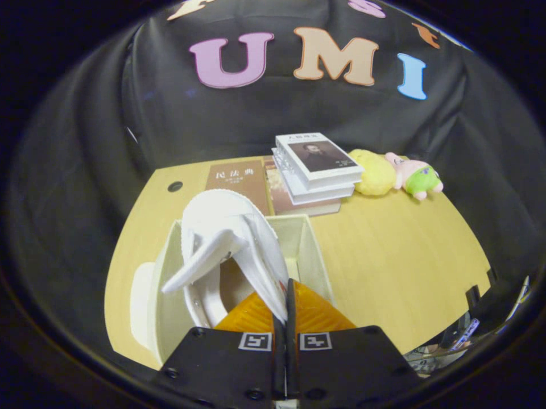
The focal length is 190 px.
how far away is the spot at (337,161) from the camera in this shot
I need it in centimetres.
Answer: 45.4
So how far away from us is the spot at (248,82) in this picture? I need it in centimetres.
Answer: 55.3
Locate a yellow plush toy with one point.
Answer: (374,170)
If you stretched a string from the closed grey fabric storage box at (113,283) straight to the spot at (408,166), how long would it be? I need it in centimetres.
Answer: no closed grey fabric storage box in this image
